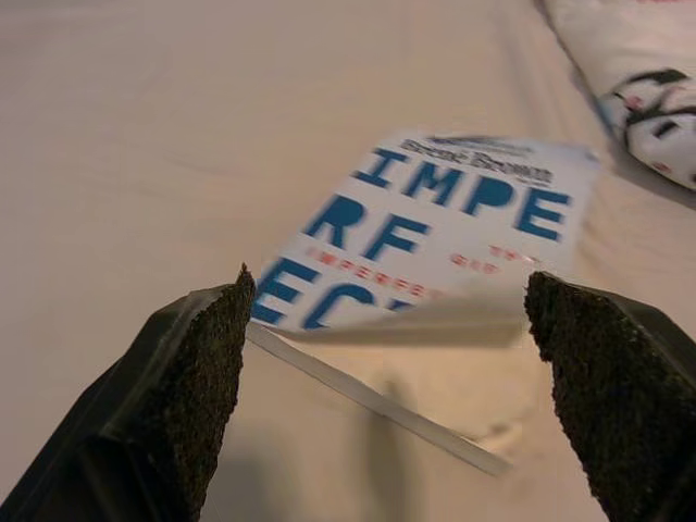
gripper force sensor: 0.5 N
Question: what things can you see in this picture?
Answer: there's a white book with blue and red lettering, a pale sheet under it, part of a white printed cushion-like thing in the corner, and two dark gripper fingers.

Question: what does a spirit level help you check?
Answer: it helps you check whether a surface is perfectly horizontal or vertical.

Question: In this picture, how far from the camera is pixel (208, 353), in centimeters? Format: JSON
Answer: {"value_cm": 7.7}

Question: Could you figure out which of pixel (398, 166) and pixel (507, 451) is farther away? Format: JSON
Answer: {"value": "pixel (398, 166)"}

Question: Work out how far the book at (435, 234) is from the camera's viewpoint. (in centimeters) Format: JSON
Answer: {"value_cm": 18.8}

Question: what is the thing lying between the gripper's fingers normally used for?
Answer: it looks like a book, which is normally used for reading.

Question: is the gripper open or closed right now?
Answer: it's open

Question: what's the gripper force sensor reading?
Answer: the gripper force sensor reads 0.5 N.

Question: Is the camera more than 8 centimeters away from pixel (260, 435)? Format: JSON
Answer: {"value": true}

